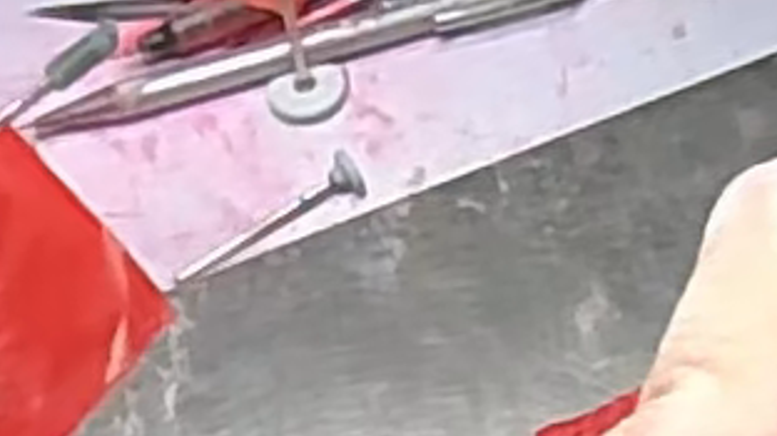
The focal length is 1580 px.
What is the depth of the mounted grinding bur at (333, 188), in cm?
32.5
